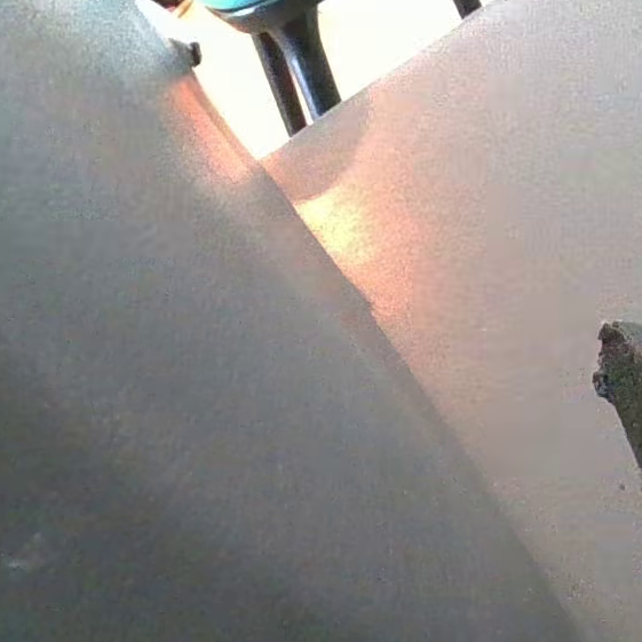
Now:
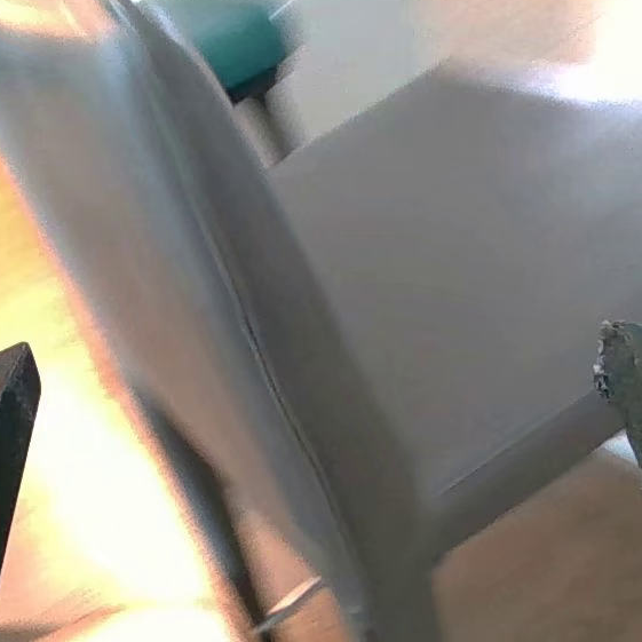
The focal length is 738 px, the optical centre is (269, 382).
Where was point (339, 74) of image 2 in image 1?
out of view
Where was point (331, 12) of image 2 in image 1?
out of view
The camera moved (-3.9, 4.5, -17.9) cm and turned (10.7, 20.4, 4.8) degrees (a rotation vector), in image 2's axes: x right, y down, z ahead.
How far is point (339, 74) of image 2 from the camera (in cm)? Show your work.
Match in image 1: out of view, so can't triangulate
Depth ~ 160.7 cm
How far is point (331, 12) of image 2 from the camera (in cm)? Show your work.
Match in image 1: out of view, so can't triangulate
Depth ~ 153.4 cm
